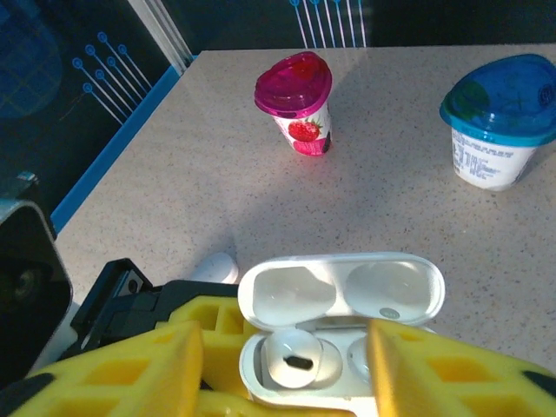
**Question:** With y measured downward from the top of the image, whose center has the higher y number, the strawberry cup or the earbud at (x=301, y=360)?
**Answer:** the earbud

**Question:** Scanning the photo from top to bottom, do you reach the earbud at (x=301, y=360) after the strawberry cup?
**Answer:** yes

